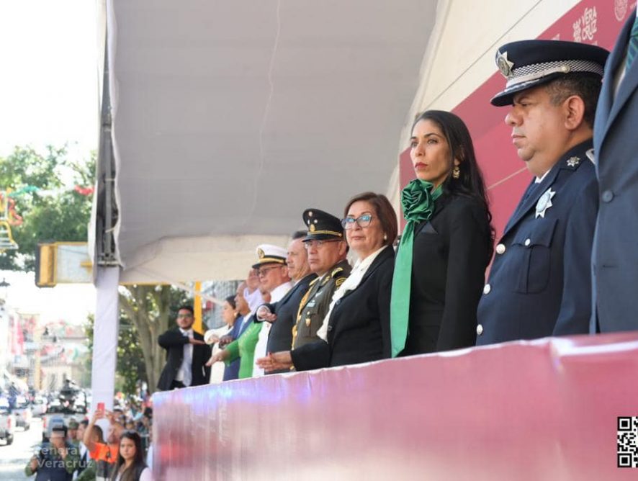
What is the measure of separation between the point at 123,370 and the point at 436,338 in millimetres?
36468

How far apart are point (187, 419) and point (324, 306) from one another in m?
0.93

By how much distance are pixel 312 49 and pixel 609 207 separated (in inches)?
228

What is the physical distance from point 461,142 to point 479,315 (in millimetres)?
836

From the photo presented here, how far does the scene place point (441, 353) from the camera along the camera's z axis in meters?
1.24

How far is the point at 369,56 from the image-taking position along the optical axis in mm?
7430

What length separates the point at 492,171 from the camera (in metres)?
5.12

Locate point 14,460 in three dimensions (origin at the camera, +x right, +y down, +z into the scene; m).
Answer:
(-4.25, 3.08, 14.37)

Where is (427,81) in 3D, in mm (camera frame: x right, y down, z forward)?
(780, -1148, 7395)

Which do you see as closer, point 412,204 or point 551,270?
point 551,270

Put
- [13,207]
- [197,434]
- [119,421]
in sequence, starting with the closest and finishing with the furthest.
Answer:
[197,434] < [119,421] < [13,207]

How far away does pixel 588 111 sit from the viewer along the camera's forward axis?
2.28 m

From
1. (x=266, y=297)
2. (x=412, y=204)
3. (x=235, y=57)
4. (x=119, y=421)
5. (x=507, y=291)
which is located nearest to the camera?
(x=507, y=291)

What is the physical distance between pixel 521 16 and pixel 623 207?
3.63m

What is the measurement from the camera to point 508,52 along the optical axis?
2.33m

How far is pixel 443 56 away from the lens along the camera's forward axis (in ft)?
22.9

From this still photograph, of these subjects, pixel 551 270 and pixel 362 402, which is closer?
pixel 362 402

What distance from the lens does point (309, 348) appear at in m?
3.40

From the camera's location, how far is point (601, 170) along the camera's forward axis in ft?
5.73

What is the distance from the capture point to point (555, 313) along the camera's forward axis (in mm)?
2137

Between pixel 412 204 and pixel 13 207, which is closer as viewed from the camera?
pixel 412 204

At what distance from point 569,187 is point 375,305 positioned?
4.16 ft

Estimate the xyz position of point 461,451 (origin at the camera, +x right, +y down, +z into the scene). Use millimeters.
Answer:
(162, 240, 1168)
